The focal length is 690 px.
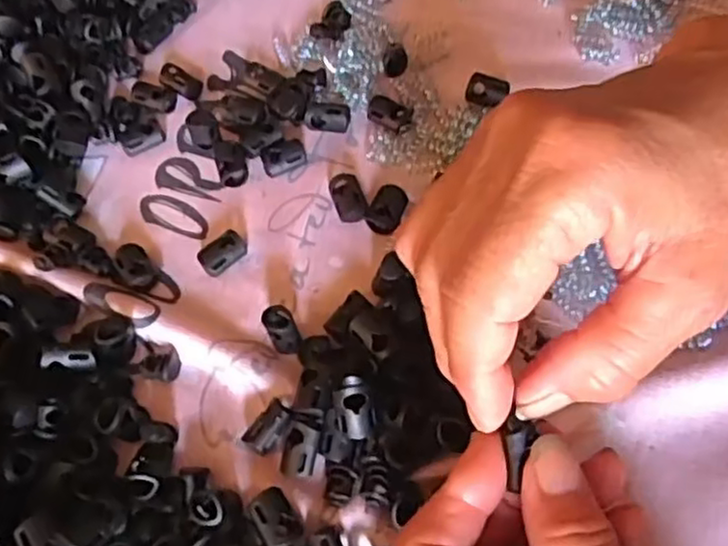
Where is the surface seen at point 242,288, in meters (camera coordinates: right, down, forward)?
(-0.051, 0.007, 0.293)

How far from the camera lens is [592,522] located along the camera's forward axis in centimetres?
18.6

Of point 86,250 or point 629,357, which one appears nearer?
point 629,357

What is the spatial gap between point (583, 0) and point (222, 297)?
0.232 meters

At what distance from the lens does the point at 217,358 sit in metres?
0.273

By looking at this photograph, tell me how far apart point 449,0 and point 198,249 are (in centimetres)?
18.1

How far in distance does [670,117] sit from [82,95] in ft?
0.861

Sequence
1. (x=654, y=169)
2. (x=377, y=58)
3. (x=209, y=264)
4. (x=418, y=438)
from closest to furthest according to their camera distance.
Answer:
1. (x=654, y=169)
2. (x=418, y=438)
3. (x=209, y=264)
4. (x=377, y=58)

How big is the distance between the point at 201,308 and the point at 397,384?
0.301ft

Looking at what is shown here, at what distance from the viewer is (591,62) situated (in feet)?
1.094

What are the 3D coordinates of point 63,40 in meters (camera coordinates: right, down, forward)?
(-0.145, -0.113, 0.340)

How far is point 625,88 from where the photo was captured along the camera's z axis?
19.5 centimetres

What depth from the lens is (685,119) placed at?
17.8 cm

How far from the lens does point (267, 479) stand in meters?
0.255

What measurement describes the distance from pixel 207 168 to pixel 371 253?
0.294 ft

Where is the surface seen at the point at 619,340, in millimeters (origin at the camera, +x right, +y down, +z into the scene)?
(70, 18, 187)

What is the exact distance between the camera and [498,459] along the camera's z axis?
202 millimetres

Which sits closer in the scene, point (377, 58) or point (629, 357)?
point (629, 357)

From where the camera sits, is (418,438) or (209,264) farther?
(209,264)

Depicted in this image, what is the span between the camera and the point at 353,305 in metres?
0.274

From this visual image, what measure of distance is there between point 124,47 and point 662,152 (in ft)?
0.913

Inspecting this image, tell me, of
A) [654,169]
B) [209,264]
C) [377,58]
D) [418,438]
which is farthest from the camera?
[377,58]

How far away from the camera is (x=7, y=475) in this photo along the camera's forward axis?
24.3 cm
